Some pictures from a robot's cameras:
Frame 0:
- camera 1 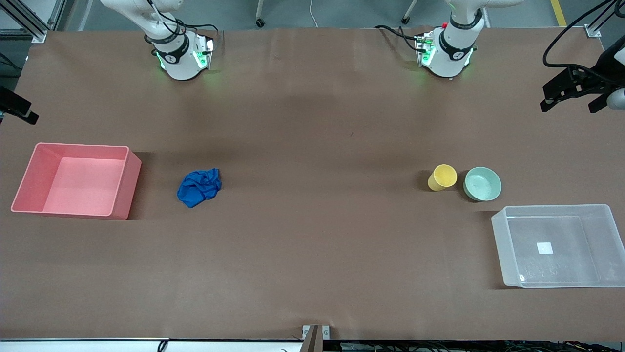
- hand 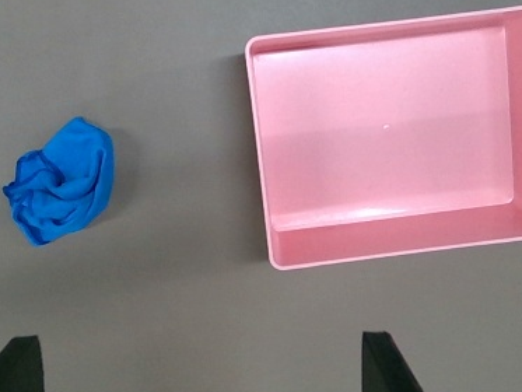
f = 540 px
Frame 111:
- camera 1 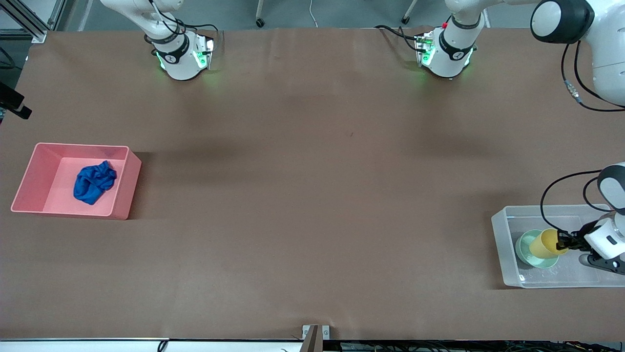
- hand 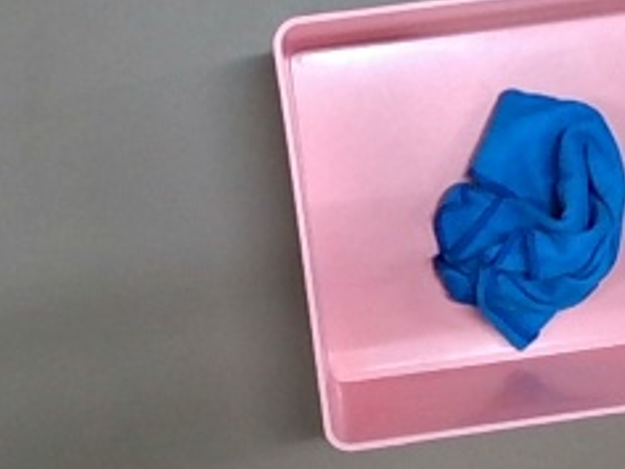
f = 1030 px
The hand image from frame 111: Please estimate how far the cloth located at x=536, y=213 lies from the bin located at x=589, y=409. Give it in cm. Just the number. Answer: 11.9
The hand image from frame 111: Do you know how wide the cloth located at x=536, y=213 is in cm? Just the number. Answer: 10.2
